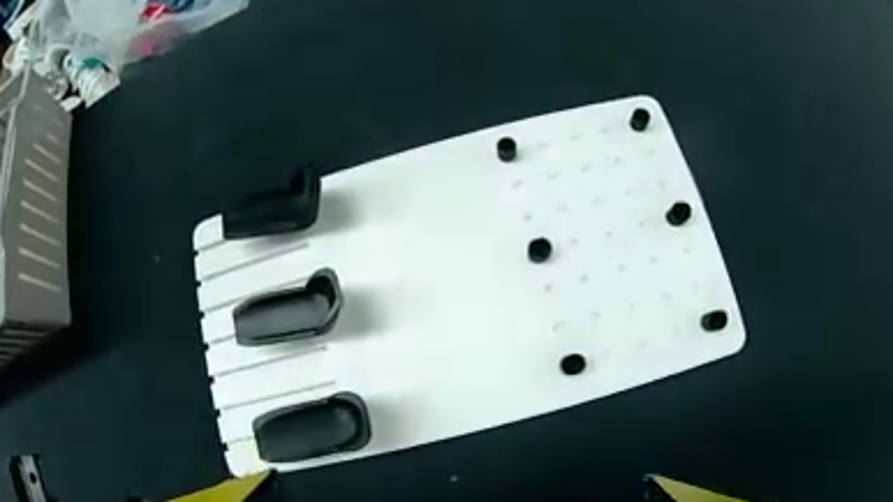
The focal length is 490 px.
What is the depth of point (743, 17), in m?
0.277
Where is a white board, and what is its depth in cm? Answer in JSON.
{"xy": [477, 267], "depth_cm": 25.6}
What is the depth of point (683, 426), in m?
0.239
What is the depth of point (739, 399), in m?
0.238
